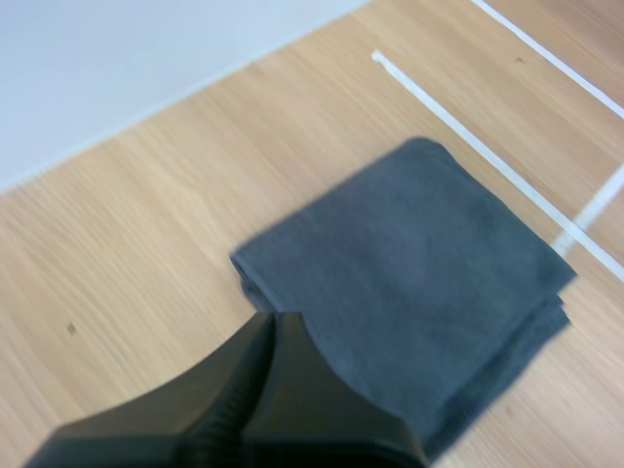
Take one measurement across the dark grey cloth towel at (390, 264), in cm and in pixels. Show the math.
Actual size ≈ 18.2 cm
Endpoints: (320, 199), (513, 380)
Apparent size = √((513 − 320)² + (380 − 199)²) = 265 px
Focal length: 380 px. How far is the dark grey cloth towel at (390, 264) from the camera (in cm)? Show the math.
Depth = focal length × actual size / apparent size = 380 × 18.2 / 265 = 26.1 cm
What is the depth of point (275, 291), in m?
0.237
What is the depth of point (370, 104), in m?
0.346
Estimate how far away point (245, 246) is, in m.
0.249
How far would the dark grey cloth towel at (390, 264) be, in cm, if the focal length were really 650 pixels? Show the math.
Depth = focal length × actual size / apparent size = 650 × 18.2 / 265 = 44.6 cm
